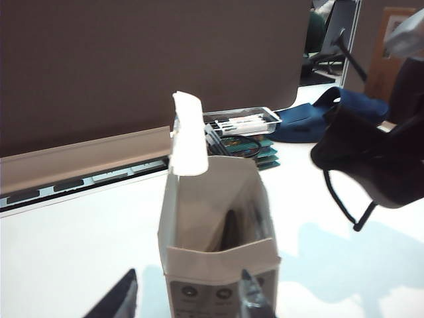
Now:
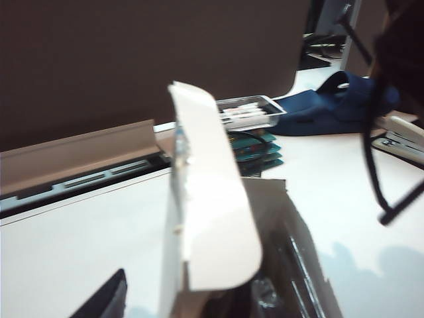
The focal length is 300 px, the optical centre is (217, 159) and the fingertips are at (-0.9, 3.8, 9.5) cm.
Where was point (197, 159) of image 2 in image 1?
[183, 129]
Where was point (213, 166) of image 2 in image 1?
[191, 134]
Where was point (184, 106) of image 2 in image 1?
[180, 105]
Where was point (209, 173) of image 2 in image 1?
[188, 136]
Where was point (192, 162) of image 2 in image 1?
[180, 131]
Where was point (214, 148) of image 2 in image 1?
[194, 126]
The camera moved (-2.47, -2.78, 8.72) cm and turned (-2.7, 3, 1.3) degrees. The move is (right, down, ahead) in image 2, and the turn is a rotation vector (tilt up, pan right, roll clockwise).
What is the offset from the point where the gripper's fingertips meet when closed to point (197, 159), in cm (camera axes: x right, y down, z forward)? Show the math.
Match in image 1: (183, 129)
Lens distortion: small
Without the rotation = (183, 129) rotated by (2.7, -3, -1.3) degrees = (166, 115)
Disparity in y = 115 − 159 = -44 px
Pixels from centre = 115 − 159 = -44 px
Depth = (focal length × move down − pixels from centre × move ahead) / disparity = (300 × (-2.78) − (-44) × 8.72) / (-44) = (-834 − (-383.68)) / (-44) = -450.32 / (-44) = 10.2 cm
Right of the camera = (x − centre x) × depth / focal length = (197 − 217) × 10.2 / 300 = -0.7 cm
Down from the camera = (y − centre y) × depth / focal length = (159 − 159) × 10.2 / 300 = 0.0 cm
From the fingertips = (right, down, depth) − fingertips = (-0.7, 0.0, 10.2) − (-0.9, 3.8, 9.5) = (0.2, -3.8, 0.7) cm
Would the fingertips close on that exact spot? no
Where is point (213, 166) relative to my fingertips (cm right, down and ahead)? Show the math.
Match in image 1: (191, 134)
Lens distortion: small
Without the rotation = (191, 134) rotated by (2.7, -3, -1.3) degrees = (174, 120)
Disparity in y = 120 − 166 = -46 px
Pixels from centre = 120 − 159 = -39 px
Depth = (focal length × move down − pixels from centre × move ahead) / disparity = (300 × (-2.78) − (-39) × 8.72) / (-46) = (-834 − (-340.08)) / (-46) = -493.92 / (-46) = 10.7 cm
Right of the camera = (x − centre x) × depth / focal length = (213 − 217) × 10.7 / 300 = -0.1 cm
Down from the camera = (y − centre y) × depth / focal length = (166 − 159) × 10.7 / 300 = 0.2 cm
From the fingertips = (right, down, depth) − fingertips = (-0.1, 0.2, 10.7) − (-0.9, 3.8, 9.5) = (0.8, -3.6, 1.2) cm
Would the fingertips close on that exact spot? no
